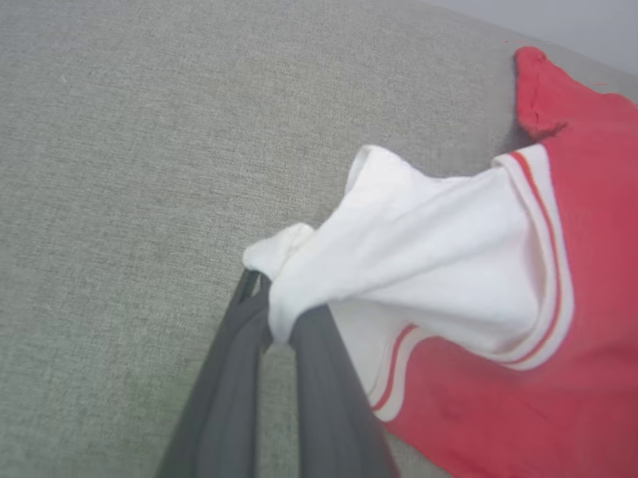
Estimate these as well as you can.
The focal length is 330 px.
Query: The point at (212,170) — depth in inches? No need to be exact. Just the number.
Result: 7
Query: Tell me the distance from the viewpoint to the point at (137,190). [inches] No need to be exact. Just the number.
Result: 6
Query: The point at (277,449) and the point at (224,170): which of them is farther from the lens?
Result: point at (224,170)
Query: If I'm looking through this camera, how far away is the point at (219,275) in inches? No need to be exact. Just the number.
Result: 6
